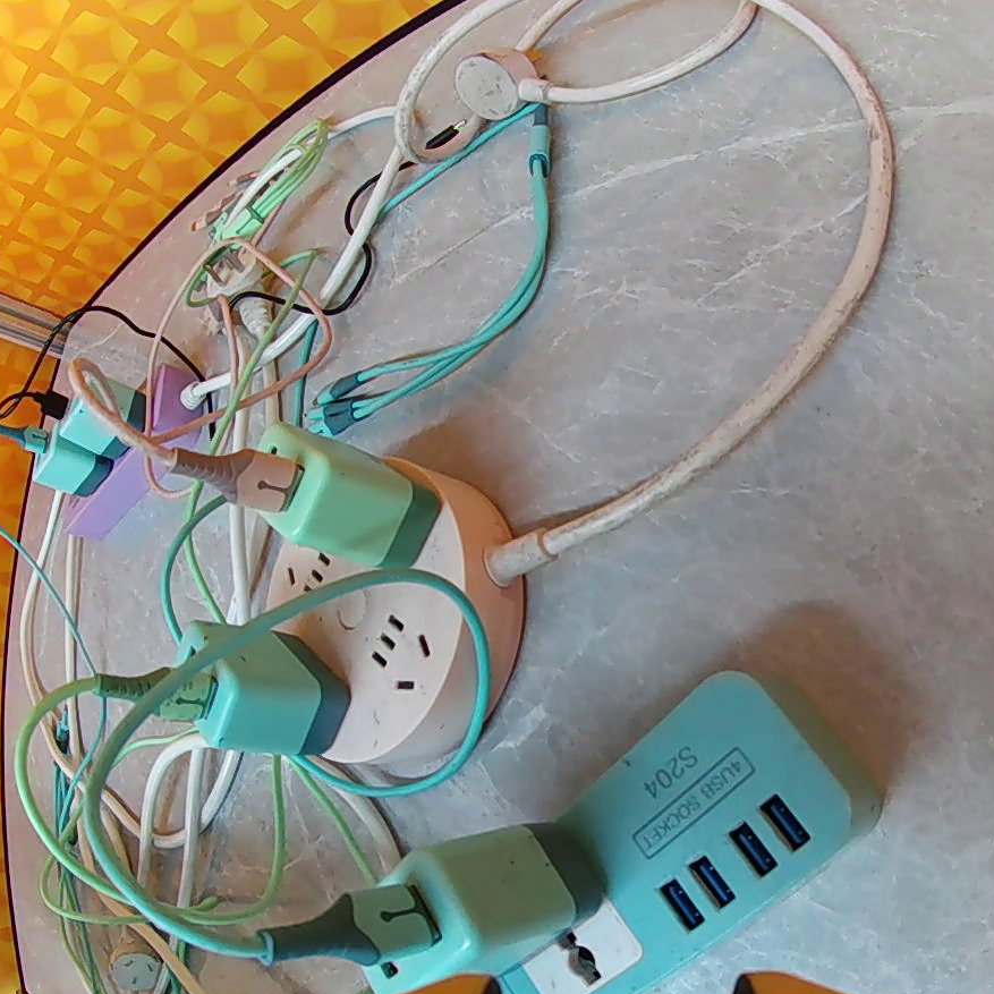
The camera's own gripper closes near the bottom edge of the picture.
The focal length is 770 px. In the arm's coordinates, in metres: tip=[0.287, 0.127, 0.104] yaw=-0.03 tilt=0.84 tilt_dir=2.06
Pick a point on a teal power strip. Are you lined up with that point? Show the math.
Teal power strip: at (742, 793)
Where the gripper would land if lowered vertically: (773, 898)
Gap right in the picture ≈ -0.007 m
Gap up in the picture ≈ 0.024 m
Picture right, in the arm's axes = (cos(yaw), sin(yaw)) = (cos(-0.03), sin(-0.03)) = (1.000, -0.030)
Picture up, in the arm's axes = (-sin(yaw), cos(yaw)) = (0.030, 1.000)
Move = gap right × picture right + gap up × picture up = -0.007 × (1.000, -0.030) + 0.024 × (0.030, 1.000) = (-0.006, 0.024) m
Goal = tip + move = (0.287, 0.127) + (-0.006, 0.024) = (0.281, 0.151) m
Length of the move = √((-0.006)² + 0.024²) = 0.025 m
Lined up (within 0.02 m)? 0.025 ≥ 0.02, so no
